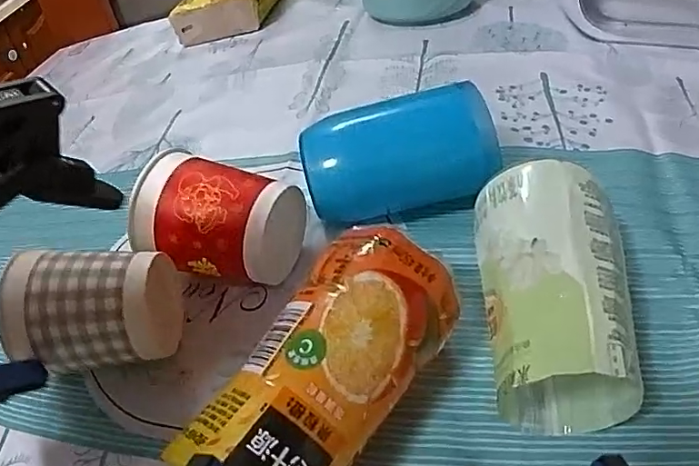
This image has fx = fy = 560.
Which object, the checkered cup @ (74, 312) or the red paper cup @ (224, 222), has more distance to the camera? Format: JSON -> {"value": "red paper cup"}
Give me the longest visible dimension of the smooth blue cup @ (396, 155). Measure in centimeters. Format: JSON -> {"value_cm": 10.2}
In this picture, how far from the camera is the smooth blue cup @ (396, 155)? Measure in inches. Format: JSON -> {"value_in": 11.1}
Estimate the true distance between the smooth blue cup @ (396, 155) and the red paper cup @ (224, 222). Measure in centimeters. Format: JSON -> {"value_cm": 9.4}
